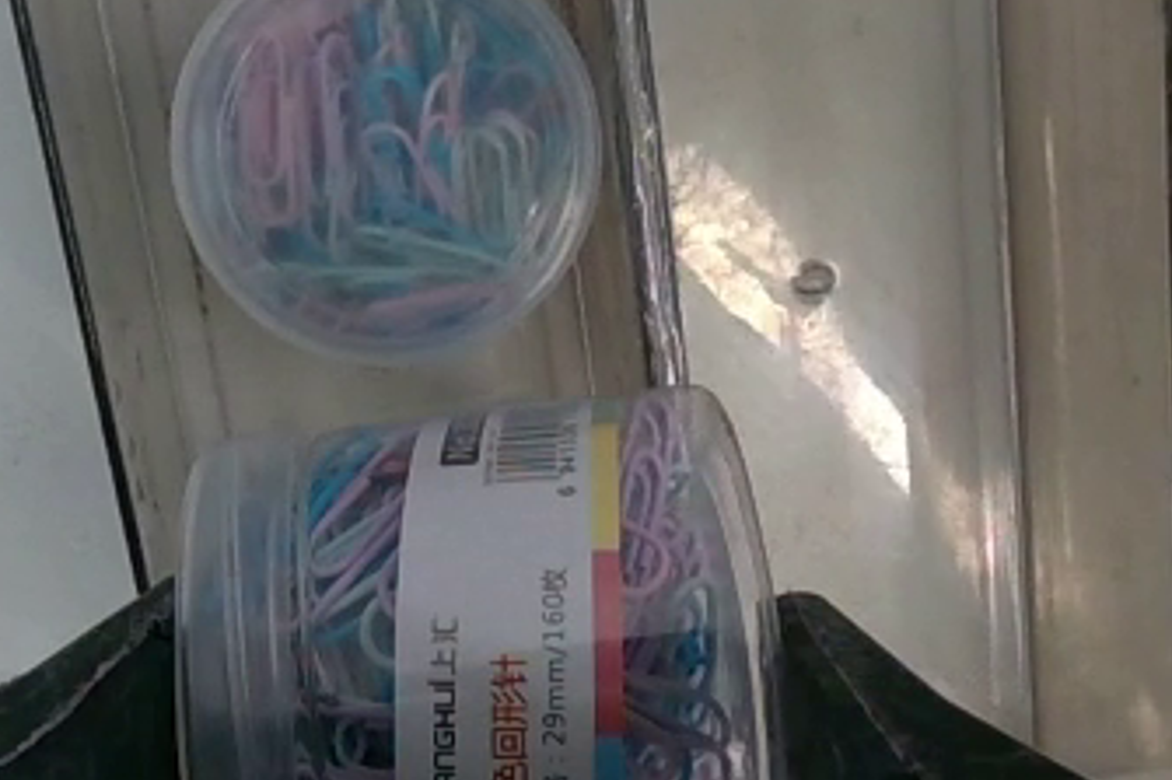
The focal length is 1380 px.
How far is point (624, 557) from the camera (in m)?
0.126
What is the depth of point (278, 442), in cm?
14.1
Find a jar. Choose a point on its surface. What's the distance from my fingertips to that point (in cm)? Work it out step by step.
Where the fingertips would meet: at (501, 619), depth ~ 14.9 cm
Jar: at (481, 641), depth ~ 12.2 cm
Ahead = object depth - fingertip depth = 12.2 - 14.9 = -2.7 cm
Right of the fingertips ~ -0.1 cm
Down from the fingertips ~ -0.1 cm
Straight-line distance = sqrt(ahead**2 + right**2 + down**2) = sqrt((-2.7)**2 + (-0.1)**2 + (-0.1)**2) = 2.7 cm
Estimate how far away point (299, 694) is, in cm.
12.3
